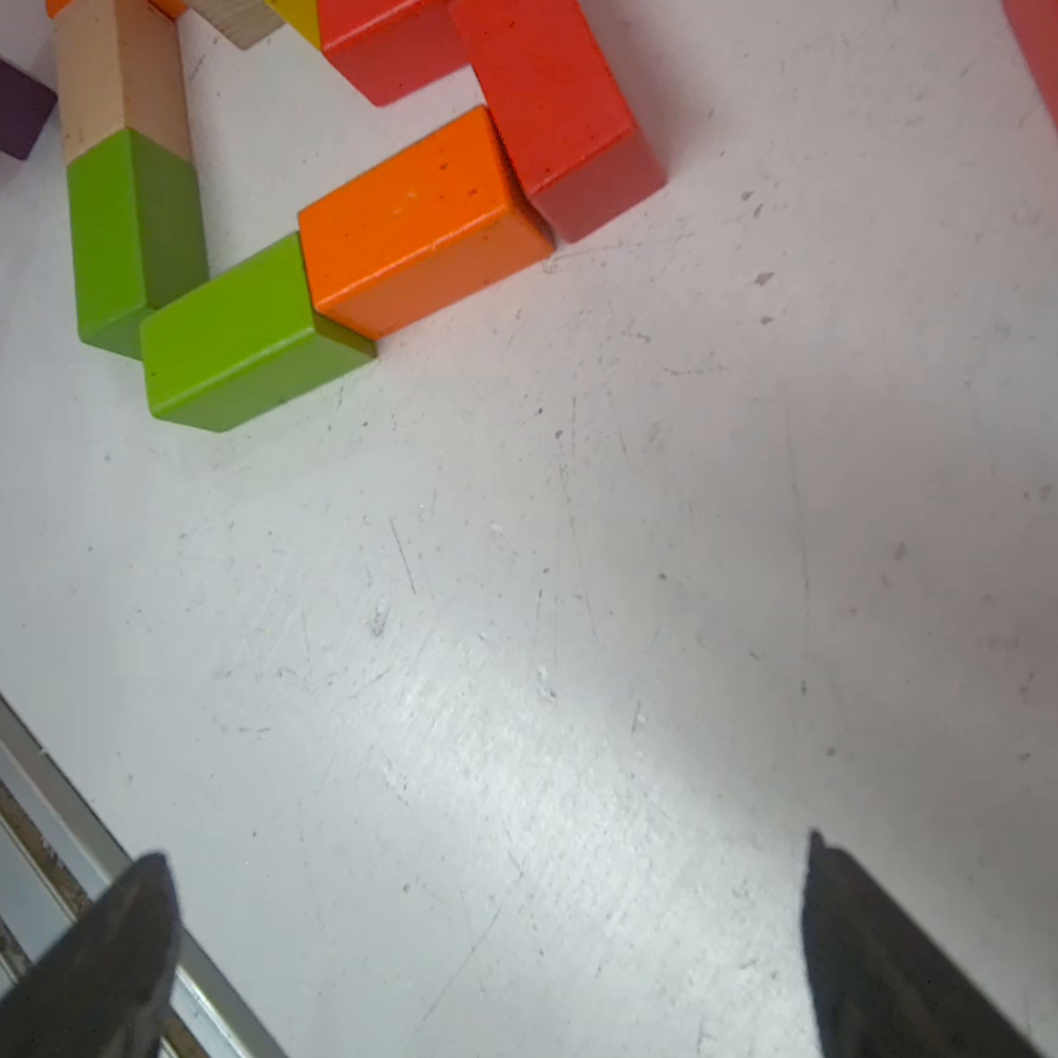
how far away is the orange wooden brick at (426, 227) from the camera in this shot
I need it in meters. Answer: Close to 0.207 m.
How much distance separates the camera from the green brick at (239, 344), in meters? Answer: About 0.229 m.
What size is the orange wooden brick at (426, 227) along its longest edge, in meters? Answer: Probably 0.061 m.
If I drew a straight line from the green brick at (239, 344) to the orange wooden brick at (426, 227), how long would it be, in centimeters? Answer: I get 6.4 cm.
